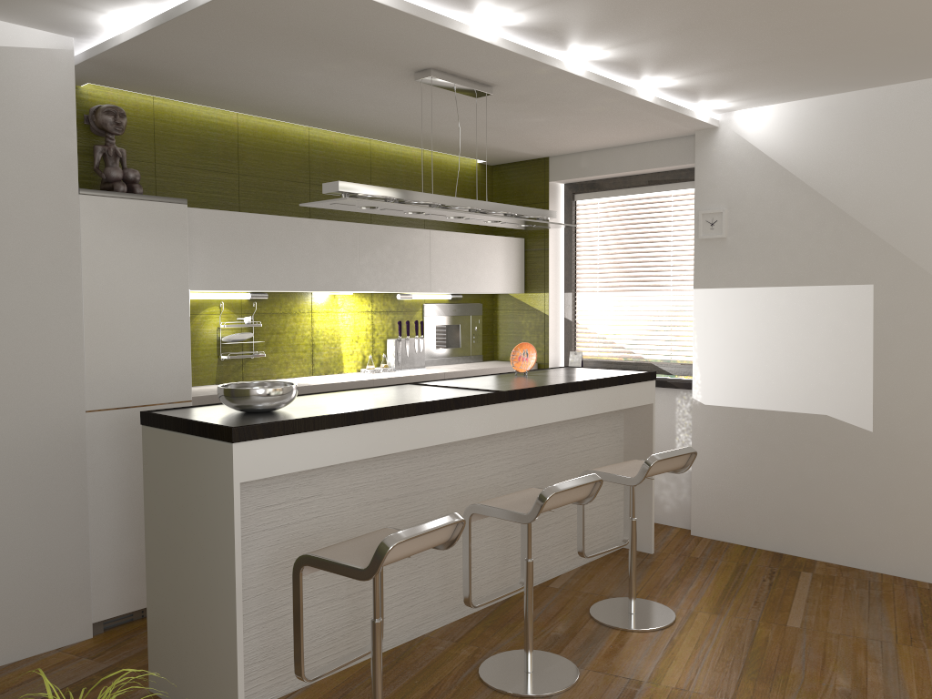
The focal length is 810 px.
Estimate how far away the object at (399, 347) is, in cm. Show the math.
Opposite edges: (398, 320), (399, 369)
Real span ≈ 33.8 cm
Span in the image = sqrt((399 - 398)^2 + (369 - 320)^2) = 49 px
Distance = focal length * real span / span in the image = 810 * 33.8 / 49 = 558.7 cm
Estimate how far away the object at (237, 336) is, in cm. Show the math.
Opposite edges: (221, 339), (253, 335)
Real span ≈ 18.6 cm
Span in the image = sqrt((253 - 221)^2 + (339 - 335)^2) = 32 px
Distance = focal length * real span / span in the image = 810 * 18.6 / 32 = 470.8 cm
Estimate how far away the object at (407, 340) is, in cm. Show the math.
Opposite edges: (408, 320), (408, 356)
Real span ≈ 25.1 cm
Span in the image = 356 - 320 = 36 px
Distance = focal length * real span / span in the image = 810 * 25.1 / 36 = 564.8 cm
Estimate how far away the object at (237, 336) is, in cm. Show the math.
Opposite edges: (222, 338), (253, 335)
Real span ≈ 18.4 cm
Span in the image = sqrt((253 - 222)^2 + (338 - 335)^2) = 31 px
Distance = focal length * real span / span in the image = 810 * 18.4 / 31 = 480.8 cm
